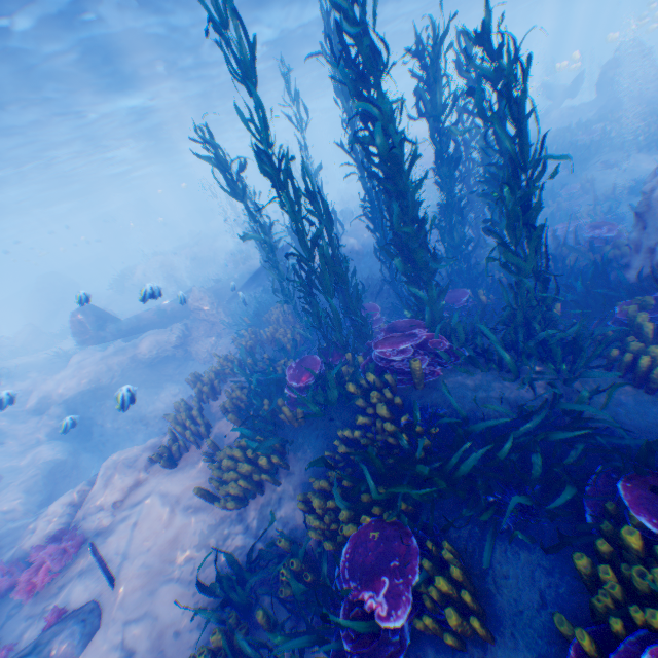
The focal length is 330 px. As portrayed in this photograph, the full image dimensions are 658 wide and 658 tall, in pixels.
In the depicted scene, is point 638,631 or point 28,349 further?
point 28,349

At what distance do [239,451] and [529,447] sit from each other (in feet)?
16.6

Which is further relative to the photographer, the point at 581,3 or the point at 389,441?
the point at 581,3

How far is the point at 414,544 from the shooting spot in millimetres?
4141

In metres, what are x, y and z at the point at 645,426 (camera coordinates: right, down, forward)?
(4.31, 1.32, 4.48)

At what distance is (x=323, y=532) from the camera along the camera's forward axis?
5062 millimetres

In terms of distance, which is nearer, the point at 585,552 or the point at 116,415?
the point at 585,552

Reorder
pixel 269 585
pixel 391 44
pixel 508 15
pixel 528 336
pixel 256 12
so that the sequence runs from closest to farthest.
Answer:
1. pixel 269 585
2. pixel 528 336
3. pixel 256 12
4. pixel 391 44
5. pixel 508 15

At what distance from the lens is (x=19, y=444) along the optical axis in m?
15.1

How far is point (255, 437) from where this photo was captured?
6844 millimetres

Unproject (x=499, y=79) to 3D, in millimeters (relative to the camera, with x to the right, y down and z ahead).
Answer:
(2883, -4224, 5574)

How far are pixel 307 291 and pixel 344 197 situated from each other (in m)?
31.0

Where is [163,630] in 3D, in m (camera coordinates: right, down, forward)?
(-2.60, 4.76, 5.19)

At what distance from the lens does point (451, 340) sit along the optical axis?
249 inches

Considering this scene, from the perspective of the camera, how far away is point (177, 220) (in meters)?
54.3

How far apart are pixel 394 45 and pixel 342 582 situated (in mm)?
43211

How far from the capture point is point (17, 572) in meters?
7.11

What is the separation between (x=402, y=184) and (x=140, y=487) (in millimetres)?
8938

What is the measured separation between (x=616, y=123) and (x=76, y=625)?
27238 millimetres

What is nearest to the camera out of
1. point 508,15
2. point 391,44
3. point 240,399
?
point 240,399

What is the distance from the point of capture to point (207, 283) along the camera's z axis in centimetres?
2536

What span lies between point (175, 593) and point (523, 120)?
9343 millimetres

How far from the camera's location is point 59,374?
17.4 meters
